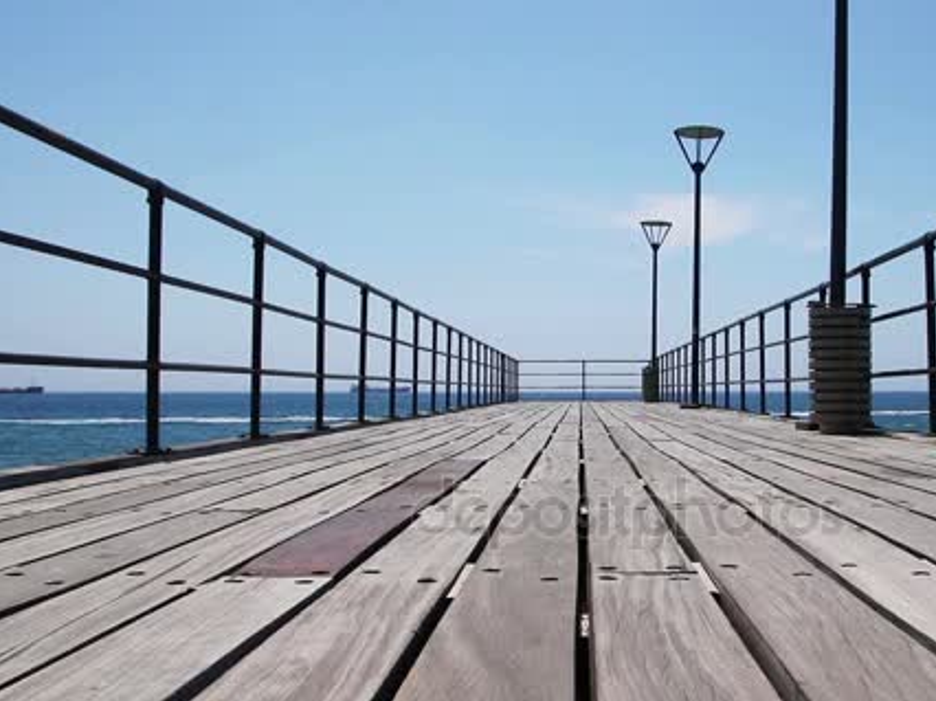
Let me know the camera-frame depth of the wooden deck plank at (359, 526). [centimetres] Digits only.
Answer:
268
